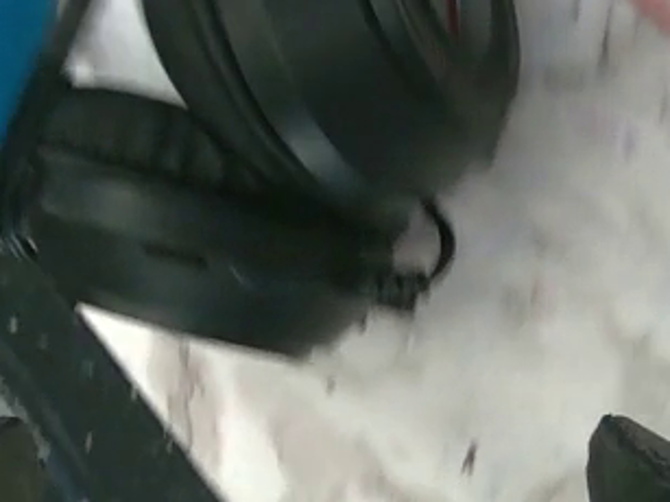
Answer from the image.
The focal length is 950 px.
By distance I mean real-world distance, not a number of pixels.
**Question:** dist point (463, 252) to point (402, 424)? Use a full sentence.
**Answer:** The distance separating point (463, 252) and point (402, 424) is roughly 0.061 meters.

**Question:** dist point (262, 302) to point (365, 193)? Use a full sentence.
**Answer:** The distance separating point (262, 302) and point (365, 193) is roughly 0.036 meters.

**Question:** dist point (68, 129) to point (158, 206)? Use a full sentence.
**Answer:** The distance separating point (68, 129) and point (158, 206) is roughly 0.035 meters.

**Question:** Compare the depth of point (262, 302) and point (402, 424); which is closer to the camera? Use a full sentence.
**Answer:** Between point (262, 302) and point (402, 424), the one more in the foreground is point (262, 302).

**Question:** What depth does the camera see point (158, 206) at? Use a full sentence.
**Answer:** From the viewpoint of this photo, point (158, 206) is 0.216 meters away.

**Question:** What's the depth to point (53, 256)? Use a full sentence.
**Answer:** From where the picture was taken, point (53, 256) is about 0.235 meters away.

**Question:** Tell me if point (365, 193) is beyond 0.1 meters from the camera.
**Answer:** yep

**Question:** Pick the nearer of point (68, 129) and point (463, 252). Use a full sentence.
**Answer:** For point (68, 129) versus point (463, 252), closer to the camera is point (68, 129).

